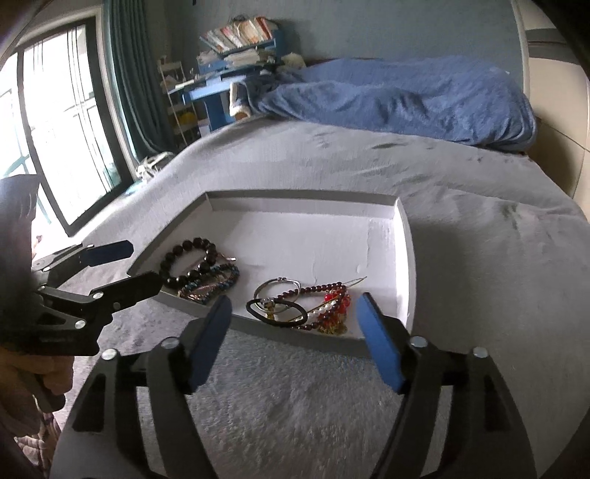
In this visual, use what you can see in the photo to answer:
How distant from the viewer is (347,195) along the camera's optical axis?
0.913 ft

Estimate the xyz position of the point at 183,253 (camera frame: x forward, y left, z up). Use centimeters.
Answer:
(28.4, 14.9, -1.6)

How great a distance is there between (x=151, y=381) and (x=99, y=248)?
18.4cm

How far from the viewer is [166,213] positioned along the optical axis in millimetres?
392

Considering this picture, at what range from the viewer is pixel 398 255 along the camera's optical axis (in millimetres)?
222

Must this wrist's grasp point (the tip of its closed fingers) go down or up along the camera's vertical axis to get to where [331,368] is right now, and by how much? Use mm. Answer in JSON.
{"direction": "down", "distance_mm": 61}

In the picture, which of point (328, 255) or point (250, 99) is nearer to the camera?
point (328, 255)

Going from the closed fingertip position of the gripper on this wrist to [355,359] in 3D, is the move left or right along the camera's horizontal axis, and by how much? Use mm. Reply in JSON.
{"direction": "right", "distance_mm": 48}

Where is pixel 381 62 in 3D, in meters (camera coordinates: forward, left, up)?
(0.785, -0.436, 0.874)

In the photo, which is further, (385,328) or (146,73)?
(146,73)

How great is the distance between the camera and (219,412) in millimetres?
130

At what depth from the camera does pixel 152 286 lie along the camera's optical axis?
0.132m

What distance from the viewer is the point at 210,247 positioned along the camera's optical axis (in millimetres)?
268

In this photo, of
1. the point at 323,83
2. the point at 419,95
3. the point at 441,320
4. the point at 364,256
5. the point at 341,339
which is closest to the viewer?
the point at 341,339

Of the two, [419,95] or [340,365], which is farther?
[419,95]

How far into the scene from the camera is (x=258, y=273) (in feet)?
0.791

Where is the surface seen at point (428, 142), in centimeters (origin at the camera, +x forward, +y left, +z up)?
(57.1, -42.8, 31.2)

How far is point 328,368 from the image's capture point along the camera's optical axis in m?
0.154

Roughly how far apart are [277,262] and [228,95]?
6.870ft

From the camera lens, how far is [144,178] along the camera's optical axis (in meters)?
1.412

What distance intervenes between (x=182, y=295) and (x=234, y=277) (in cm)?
6.1

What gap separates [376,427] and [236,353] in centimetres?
12.7

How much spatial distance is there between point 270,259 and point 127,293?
164 mm

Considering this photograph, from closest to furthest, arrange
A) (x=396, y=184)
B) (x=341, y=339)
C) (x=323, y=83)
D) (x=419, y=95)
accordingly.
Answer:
(x=341, y=339) → (x=396, y=184) → (x=419, y=95) → (x=323, y=83)

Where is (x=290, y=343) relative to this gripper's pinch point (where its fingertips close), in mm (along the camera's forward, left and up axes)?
(42, 3, -46)

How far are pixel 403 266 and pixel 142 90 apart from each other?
7.410 feet

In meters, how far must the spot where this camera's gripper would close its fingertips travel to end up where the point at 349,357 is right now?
0.076
